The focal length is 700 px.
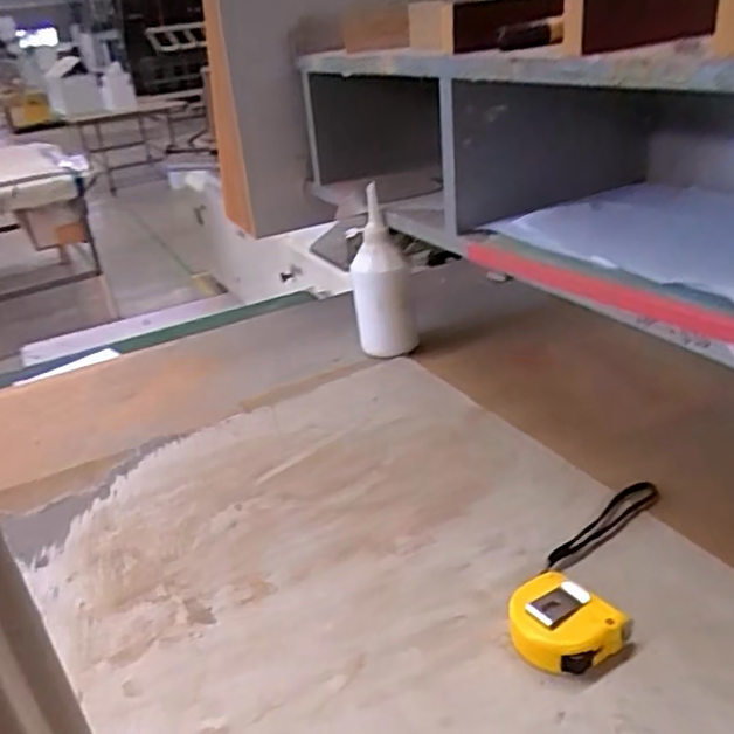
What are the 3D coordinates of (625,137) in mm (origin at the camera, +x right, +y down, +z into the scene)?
(274, -243, 742)

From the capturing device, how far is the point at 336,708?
1.379ft

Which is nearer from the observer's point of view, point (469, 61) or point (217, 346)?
point (469, 61)

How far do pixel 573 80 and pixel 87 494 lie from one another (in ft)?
1.769

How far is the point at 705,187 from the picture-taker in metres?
0.704

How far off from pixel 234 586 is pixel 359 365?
1.222 feet

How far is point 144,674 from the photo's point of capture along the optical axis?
45.4 centimetres

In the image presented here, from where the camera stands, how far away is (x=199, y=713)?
0.421 m

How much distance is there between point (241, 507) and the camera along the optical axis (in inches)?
24.03

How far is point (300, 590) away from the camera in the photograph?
509 mm

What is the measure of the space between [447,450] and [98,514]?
31.7 cm

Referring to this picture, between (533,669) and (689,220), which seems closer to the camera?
(533,669)

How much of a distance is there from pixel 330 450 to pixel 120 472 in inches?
7.93

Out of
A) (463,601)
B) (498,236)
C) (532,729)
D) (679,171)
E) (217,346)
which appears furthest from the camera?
(217,346)

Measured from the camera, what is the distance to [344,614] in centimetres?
48.6

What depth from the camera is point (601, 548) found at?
511 millimetres

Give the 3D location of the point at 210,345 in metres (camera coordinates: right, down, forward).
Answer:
(-0.217, -0.030, 0.976)

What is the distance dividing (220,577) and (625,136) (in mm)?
595

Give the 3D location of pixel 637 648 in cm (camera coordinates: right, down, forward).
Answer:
(16.7, 17.4, 43.3)

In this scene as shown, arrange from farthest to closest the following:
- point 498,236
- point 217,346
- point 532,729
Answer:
point 217,346
point 498,236
point 532,729

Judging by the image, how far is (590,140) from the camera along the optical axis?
73.5cm

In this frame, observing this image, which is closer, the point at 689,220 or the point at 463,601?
the point at 463,601

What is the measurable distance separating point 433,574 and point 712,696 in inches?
7.47
